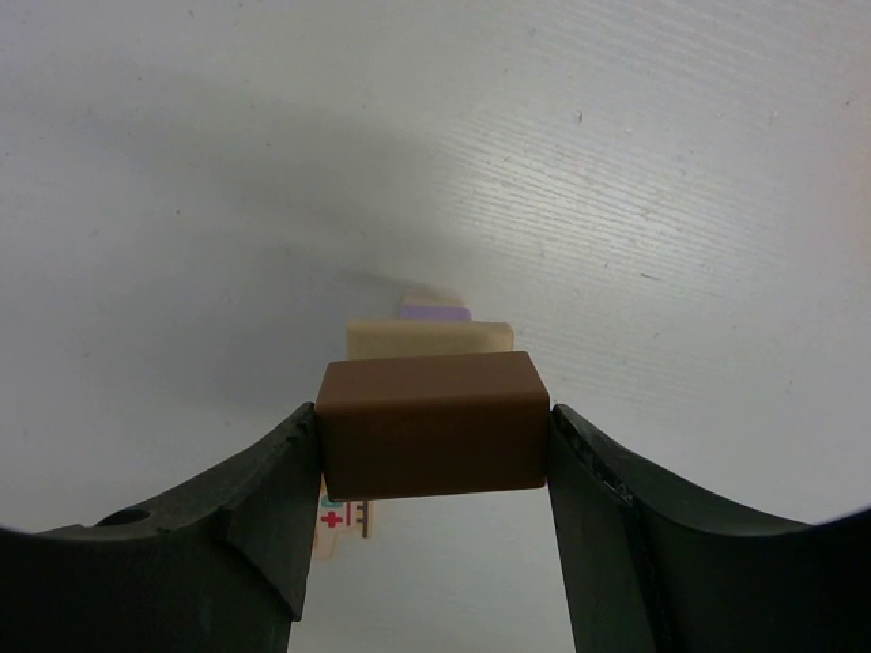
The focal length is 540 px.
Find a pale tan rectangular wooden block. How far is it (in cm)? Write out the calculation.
Position in the image: (373, 339)
Endpoints: (347, 339), (513, 339)
Apparent size = 513 - 347 = 166 px
True size ≈ 5.9 cm
Depth = focal length * true size / apparent size = 540 * 5.9 / 166 = 19.2 cm
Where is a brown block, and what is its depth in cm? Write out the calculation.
Position in the image: (433, 425)
Endpoints: (320, 432), (549, 417)
Apparent size = sqrt((549 - 320)^2 + (432 - 417)^2) = 229 px
True size ≈ 5.7 cm
Depth = focal length * true size / apparent size = 540 * 5.7 / 229 = 13.4 cm
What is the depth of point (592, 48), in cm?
23.2
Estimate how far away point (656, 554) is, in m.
0.072
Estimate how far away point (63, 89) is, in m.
0.232
